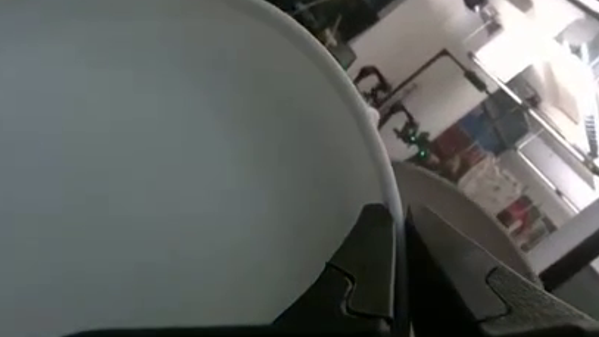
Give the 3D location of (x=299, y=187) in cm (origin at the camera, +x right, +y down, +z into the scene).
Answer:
(0.0, 0.5, 13.7)

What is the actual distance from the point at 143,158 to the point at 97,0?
1.80 inches

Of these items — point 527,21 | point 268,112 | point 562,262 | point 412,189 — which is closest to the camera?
point 268,112

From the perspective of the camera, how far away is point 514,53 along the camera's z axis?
4.870m

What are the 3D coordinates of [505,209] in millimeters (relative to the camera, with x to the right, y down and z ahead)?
(2171, 436, 4822)

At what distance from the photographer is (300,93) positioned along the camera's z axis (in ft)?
0.434

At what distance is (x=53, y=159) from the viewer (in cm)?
15.0

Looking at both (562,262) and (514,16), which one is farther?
(514,16)

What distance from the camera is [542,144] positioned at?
191.54 inches

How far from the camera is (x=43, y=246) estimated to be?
5.95 inches

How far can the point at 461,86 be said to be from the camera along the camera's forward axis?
15.978ft

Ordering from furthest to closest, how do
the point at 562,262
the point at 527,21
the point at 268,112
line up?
the point at 527,21
the point at 562,262
the point at 268,112

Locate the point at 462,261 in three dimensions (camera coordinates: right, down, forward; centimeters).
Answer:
(2.6, 1.5, 7.5)

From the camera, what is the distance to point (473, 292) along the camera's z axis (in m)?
0.064

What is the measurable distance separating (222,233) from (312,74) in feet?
0.175

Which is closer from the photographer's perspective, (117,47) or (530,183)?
(117,47)

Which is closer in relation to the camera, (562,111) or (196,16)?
(196,16)

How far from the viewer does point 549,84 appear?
4.788 m

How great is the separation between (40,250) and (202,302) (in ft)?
0.163

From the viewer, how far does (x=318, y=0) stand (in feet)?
12.993

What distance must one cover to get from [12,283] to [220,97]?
0.080m

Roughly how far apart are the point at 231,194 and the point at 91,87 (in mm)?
51

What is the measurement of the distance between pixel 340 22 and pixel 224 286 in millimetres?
4044
